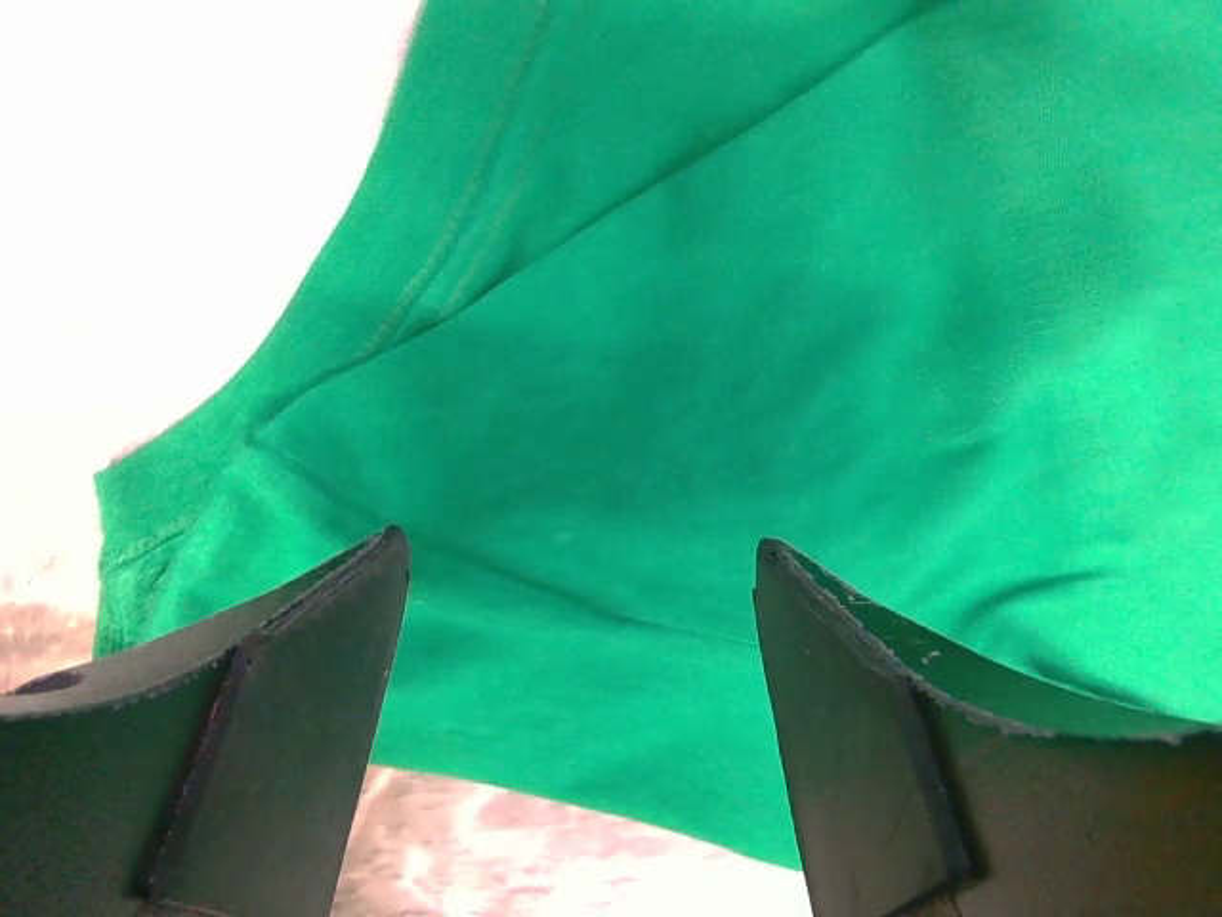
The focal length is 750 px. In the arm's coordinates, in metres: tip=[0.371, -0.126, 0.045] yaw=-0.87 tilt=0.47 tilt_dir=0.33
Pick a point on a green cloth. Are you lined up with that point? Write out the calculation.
Green cloth: pixel (842, 277)
Where the gripper would land: (560, 480)
Error right in the image ≈ 0.063 m
Error up in the image ≈ 0.047 m
Image right, in the arm's axes = (cos(yaw), sin(yaw)) = (cos(-0.87), sin(-0.87)) = (0.645, -0.764)
Image up, in the arm's axes = (-sin(yaw), cos(yaw)) = (0.764, 0.645)
Move = error right * image right + error up * image up = 0.063 * (0.645, -0.764) + 0.047 * (0.764, 0.645) = (0.077, -0.018) m
Target = tip + move = (0.371, -0.126) + (0.077, -0.018) = (0.448, -0.144) m
Distance to move = sqrt(0.077^2 + (-0.018)^2) = 0.079 m
Lined up (within 0.02 m)? 0.079 >= 0.02, so no
